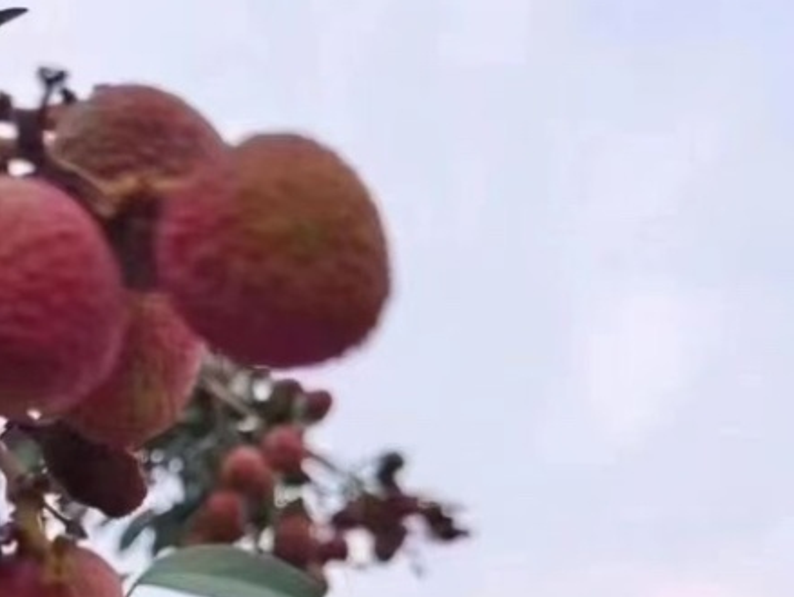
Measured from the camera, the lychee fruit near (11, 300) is 351 mm away.
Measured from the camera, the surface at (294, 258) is 352 mm away.
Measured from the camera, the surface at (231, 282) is 351 mm away.
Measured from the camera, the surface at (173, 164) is 370 mm away.
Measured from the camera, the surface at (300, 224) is 353 mm away.
